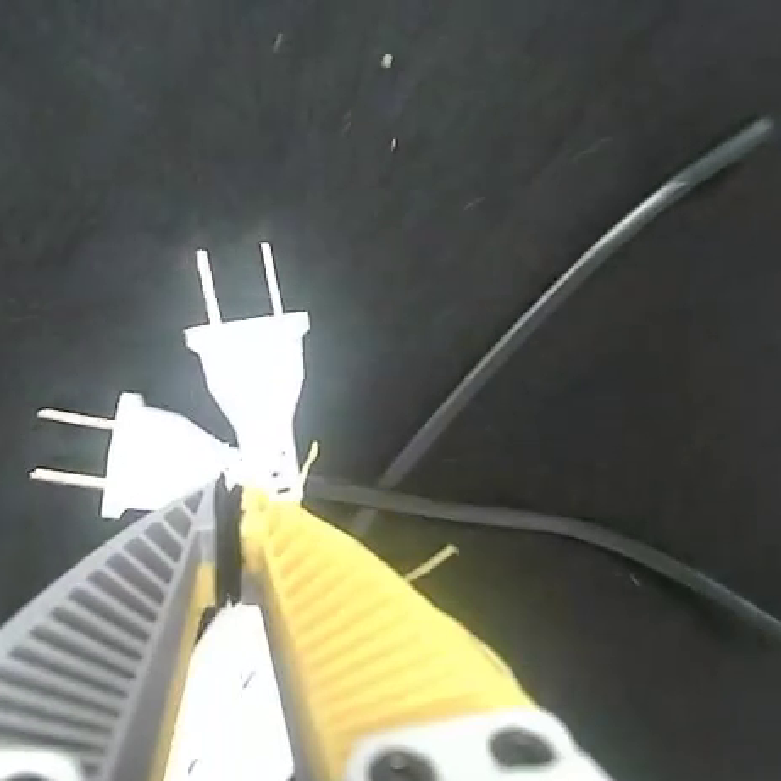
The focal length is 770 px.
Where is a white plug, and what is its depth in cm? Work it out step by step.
Pixel: (249, 356)
Edges: (204, 368), (304, 372)
Size in the image = sqrt((304 - 204)**2 + (372 - 368)**2) = 100 px
True size ~ 1.9 cm
Depth = focal length * true size / size in the image = 770 * 1.9 / 100 = 14.6 cm
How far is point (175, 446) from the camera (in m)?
0.150
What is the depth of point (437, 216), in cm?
14.7
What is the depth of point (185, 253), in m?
0.142
